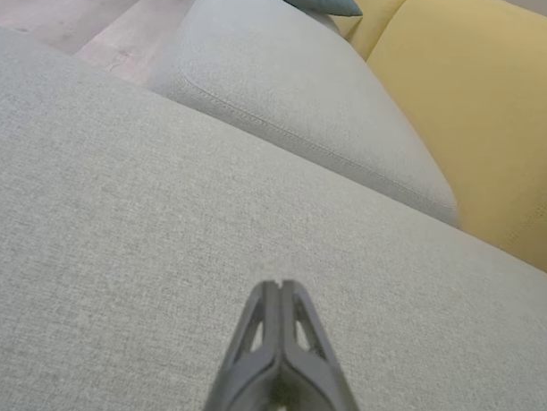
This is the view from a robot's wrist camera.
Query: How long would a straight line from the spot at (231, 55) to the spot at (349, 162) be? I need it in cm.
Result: 25.6cm
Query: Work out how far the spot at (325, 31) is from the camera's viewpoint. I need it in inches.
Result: 56.5in
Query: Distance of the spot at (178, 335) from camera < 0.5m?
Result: Yes
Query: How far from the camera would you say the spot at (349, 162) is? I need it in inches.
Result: 27.0in
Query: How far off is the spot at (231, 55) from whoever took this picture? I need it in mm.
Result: 726mm
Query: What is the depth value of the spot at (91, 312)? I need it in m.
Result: 0.199m
